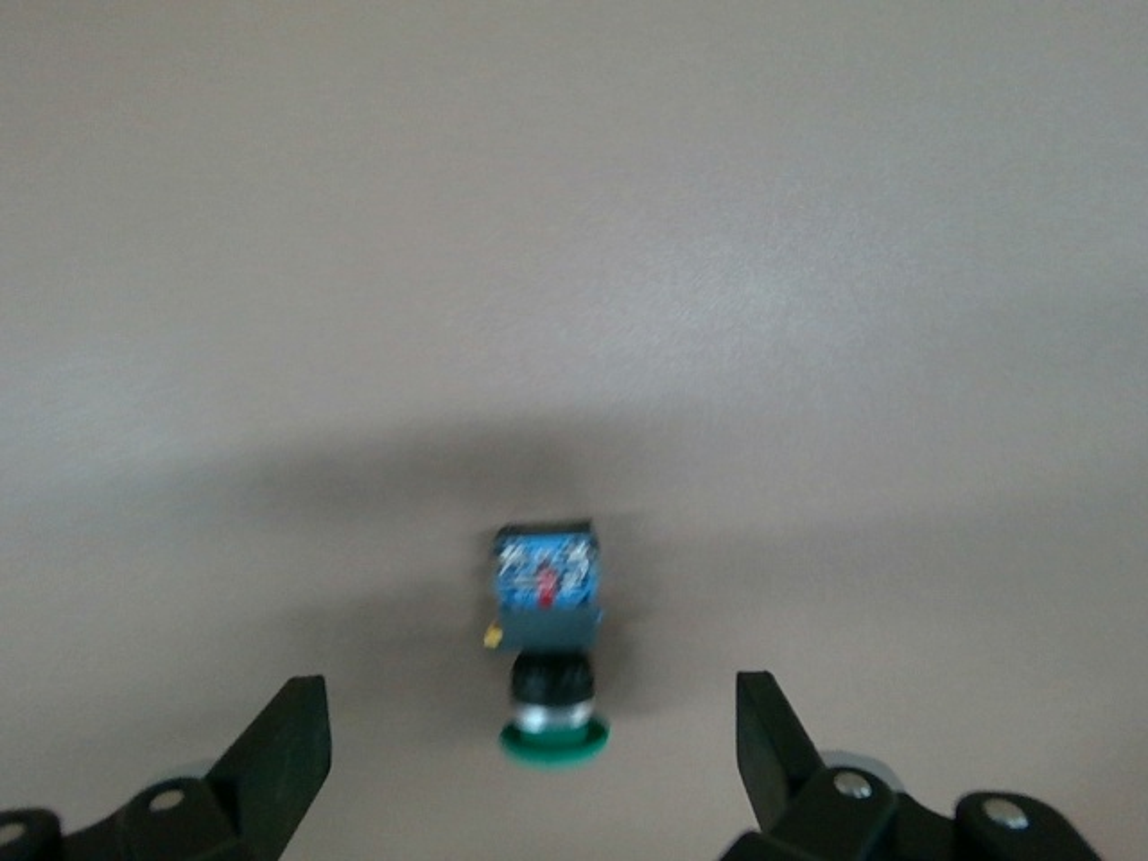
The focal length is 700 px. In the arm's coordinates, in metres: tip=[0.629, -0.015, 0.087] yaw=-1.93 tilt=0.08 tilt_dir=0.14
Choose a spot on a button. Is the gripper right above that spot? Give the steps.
Button: pixel (546, 648)
Where the gripper would land: (551, 606)
Error right in the picture ≈ -0.003 m
Error up in the picture ≈ -0.015 m
Picture right, in the arm's axes = (cos(yaw), sin(yaw)) = (cos(-1.93), sin(-1.93)) = (-0.352, -0.936)
Picture up, in the arm's axes = (-sin(yaw), cos(yaw)) = (0.936, -0.352)
Move = error right · picture right + error up · picture up = -0.003 · (-0.352, -0.936) + (-0.015) · (0.936, -0.352) = (-0.013, 0.008) m
New position = tip + move = (0.629, -0.015) + (-0.013, 0.008) = (0.616, -0.007) m
Distance to move = √((-0.013)² + 0.008²) = 0.015 m
Lined up (within 0.02 m)? 0.015 < 0.02, so yes
